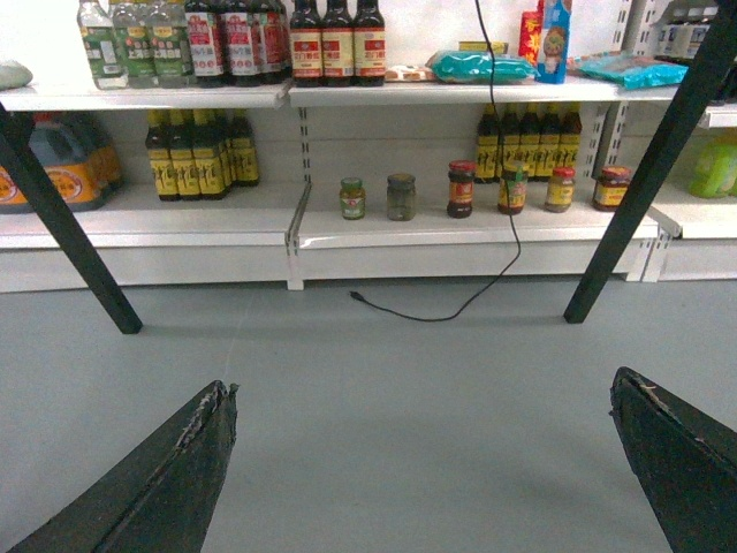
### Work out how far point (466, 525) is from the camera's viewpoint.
67.5cm

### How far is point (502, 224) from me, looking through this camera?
116.5cm

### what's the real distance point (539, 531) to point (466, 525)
10.4cm

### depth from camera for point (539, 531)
66.4cm

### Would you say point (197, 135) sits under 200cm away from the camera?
Yes

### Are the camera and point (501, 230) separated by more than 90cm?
Yes

